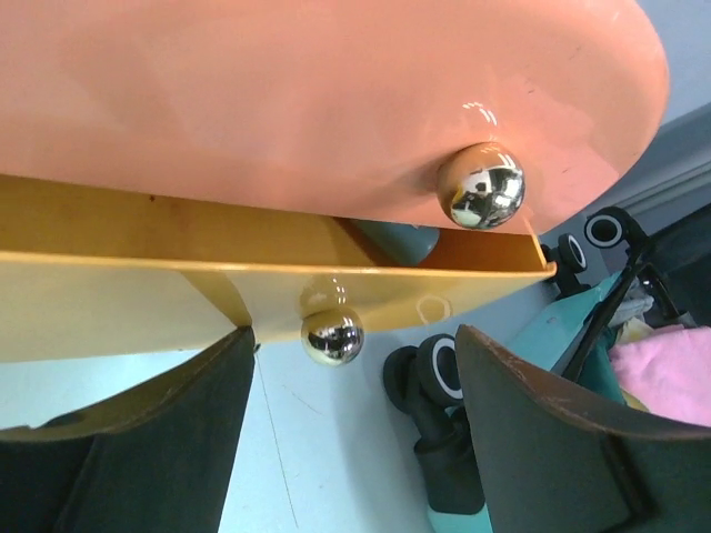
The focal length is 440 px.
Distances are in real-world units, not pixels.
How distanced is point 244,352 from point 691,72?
51.0 centimetres

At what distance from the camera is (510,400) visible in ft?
0.309

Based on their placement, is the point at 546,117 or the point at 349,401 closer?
the point at 546,117

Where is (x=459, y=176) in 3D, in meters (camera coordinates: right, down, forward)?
(0.024, -0.022, 0.103)

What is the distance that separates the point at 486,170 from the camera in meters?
0.101

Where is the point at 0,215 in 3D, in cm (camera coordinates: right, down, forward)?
(-11.9, -1.8, 14.2)

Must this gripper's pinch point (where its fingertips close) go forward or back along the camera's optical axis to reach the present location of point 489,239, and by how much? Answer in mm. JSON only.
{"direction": "forward", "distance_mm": 56}

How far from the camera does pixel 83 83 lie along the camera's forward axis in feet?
0.218

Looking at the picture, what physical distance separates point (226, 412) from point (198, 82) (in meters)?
0.082

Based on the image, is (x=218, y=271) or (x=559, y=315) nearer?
(x=218, y=271)

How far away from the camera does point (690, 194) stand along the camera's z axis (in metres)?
0.698

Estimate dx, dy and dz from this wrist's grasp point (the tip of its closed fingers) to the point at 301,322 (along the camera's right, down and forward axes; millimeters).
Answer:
(-19, 2, 11)

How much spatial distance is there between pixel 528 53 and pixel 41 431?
10.4 centimetres

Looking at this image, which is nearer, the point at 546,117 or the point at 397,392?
the point at 546,117

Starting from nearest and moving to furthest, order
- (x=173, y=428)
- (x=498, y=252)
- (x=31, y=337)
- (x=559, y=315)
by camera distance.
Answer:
(x=173, y=428) → (x=31, y=337) → (x=498, y=252) → (x=559, y=315)

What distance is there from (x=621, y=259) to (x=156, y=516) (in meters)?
0.683

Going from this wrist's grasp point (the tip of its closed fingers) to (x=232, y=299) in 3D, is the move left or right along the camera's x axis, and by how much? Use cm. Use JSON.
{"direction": "left", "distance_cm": 3.4}

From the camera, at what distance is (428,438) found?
31.5cm

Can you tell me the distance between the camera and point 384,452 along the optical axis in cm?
31.9

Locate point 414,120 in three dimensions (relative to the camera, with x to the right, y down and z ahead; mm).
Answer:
(12, -31, 91)

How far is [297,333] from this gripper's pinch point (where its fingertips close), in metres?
0.035

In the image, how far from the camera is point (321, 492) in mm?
278

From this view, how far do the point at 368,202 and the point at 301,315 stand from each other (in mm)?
54

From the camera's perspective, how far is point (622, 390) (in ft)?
1.377

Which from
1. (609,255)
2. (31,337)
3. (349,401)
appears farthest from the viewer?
(609,255)

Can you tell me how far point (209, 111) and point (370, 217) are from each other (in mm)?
58

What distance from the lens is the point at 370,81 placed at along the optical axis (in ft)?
0.258
